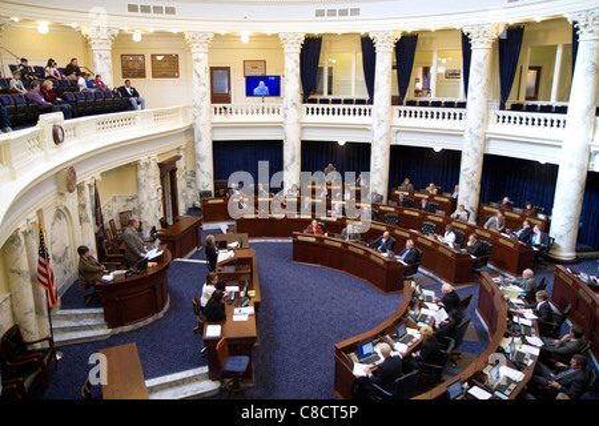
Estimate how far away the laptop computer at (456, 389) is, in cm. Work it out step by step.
Edges: (455, 381), (455, 399)
Actual size ≈ 21.9 cm
Size in pixels = 399 - 381 = 18 px
Focal length ≈ 490 px
Depth = focal length · actual size / size in pixels = 490 · 21.9 / 18 = 596.2 cm
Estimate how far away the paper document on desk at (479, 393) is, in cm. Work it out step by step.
Edges: (469, 388), (489, 398)
Actual size ≈ 27.9 cm
Size in pixels = √((489 - 469)² + (398 - 388)²) = 22 px
Depth = focal length · actual size / size in pixels = 490 · 27.9 / 22 = 621.4 cm
